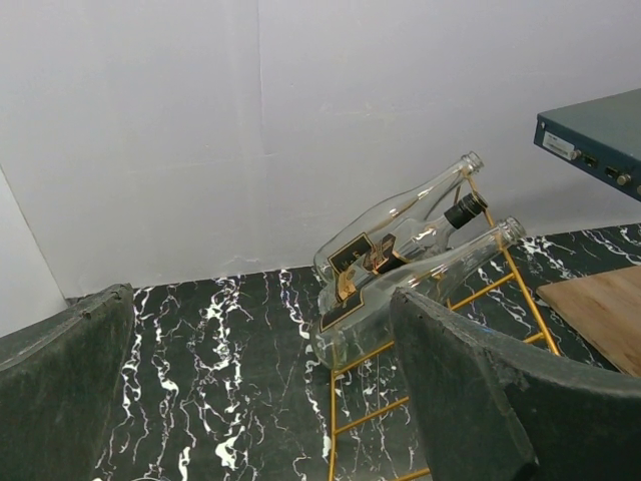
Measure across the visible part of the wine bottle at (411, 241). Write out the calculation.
True size ≈ 26.7 cm
Opposite edges: (323, 287), (486, 203)
Apparent size = √((486 − 323)² + (287 − 203)²) = 183 px
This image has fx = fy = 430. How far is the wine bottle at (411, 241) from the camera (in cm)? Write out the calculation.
Depth = focal length × true size ÷ apparent size = 430 × 26.7 ÷ 183 = 62.7 cm
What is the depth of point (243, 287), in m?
0.793
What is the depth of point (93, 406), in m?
0.117
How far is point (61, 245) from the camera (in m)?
0.756
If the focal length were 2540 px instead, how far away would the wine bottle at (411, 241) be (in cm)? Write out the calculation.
Depth = focal length × true size ÷ apparent size = 2540 × 26.7 ÷ 183 = 370.6 cm
